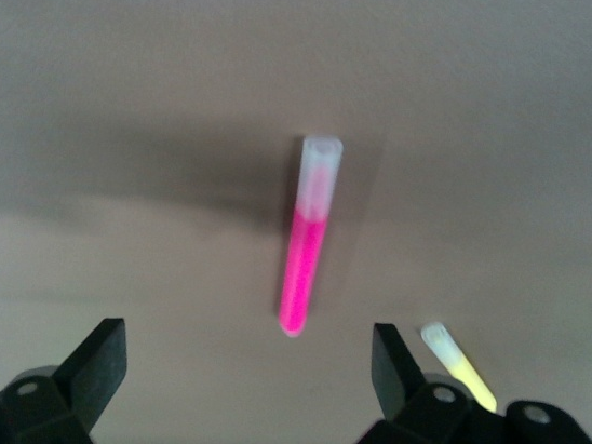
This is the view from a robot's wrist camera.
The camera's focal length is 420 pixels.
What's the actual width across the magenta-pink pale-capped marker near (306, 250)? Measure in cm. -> Somewhere near 1.7 cm.
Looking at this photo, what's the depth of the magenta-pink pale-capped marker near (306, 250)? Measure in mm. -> The depth is 201 mm.
